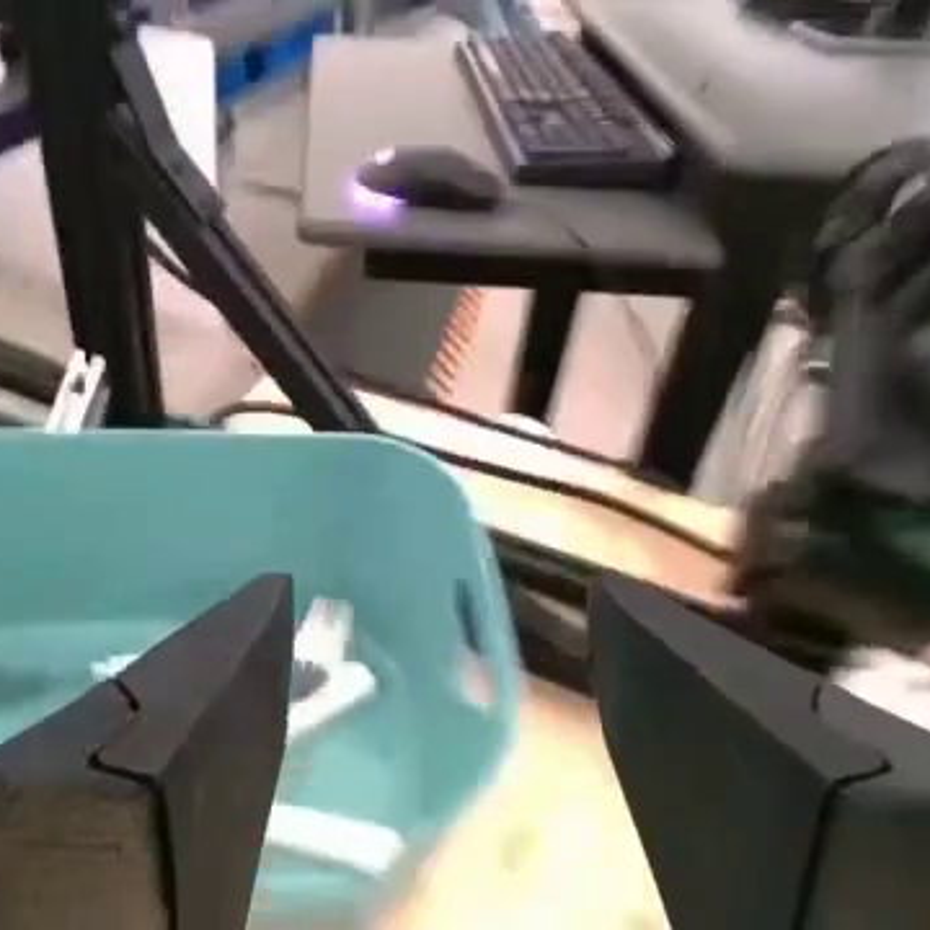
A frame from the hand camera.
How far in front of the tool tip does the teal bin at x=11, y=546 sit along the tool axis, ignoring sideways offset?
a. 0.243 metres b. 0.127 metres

a

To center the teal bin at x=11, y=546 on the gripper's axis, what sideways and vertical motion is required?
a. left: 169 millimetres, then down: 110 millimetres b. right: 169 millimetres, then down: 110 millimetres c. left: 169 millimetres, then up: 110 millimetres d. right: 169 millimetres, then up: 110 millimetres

a

